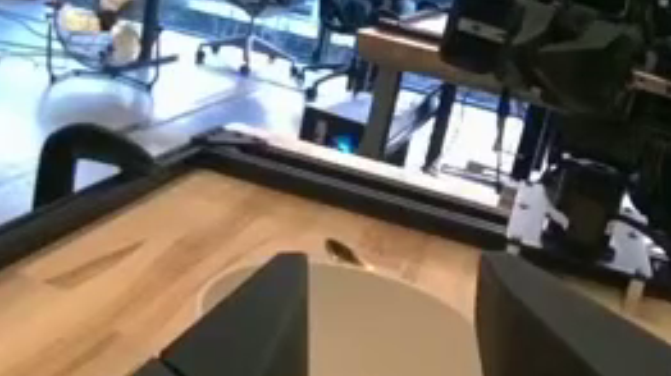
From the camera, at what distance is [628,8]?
1.855ft

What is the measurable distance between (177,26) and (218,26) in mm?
274

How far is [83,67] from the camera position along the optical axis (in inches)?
185.67

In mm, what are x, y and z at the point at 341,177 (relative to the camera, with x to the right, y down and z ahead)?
(6, -11, 850)

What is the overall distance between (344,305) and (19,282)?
0.691ft

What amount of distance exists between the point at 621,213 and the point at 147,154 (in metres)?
0.427

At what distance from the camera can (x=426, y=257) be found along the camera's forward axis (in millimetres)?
713

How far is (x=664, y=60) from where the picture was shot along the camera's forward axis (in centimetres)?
52.9

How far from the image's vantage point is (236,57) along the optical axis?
5073mm

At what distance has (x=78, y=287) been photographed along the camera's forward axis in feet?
1.765

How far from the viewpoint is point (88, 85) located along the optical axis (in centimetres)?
450.9

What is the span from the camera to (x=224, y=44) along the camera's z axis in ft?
16.026

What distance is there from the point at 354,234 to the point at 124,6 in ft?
14.290

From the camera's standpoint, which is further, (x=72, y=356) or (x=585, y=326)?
(x=72, y=356)

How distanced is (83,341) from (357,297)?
0.524ft

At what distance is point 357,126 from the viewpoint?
9.173 feet

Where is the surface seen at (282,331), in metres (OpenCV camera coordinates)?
(-0.005, 0.014, 0.082)

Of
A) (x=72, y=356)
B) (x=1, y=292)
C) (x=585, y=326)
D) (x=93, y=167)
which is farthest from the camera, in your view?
(x=93, y=167)

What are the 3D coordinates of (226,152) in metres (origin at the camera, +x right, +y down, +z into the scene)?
(-0.109, -0.036, 0.827)

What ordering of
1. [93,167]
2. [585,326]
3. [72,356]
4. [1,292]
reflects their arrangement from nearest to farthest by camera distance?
[585,326]
[72,356]
[1,292]
[93,167]

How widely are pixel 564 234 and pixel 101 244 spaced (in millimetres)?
399

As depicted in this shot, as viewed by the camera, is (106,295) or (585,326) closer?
(585,326)
